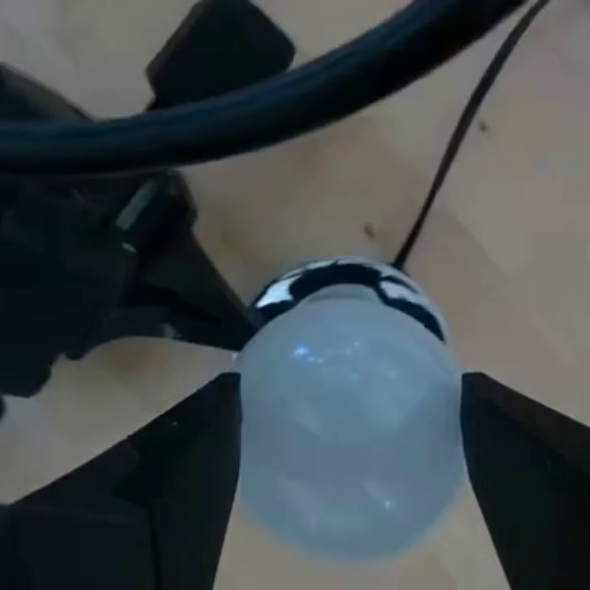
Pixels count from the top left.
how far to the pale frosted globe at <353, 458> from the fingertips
1.5 centimeters, roughly.

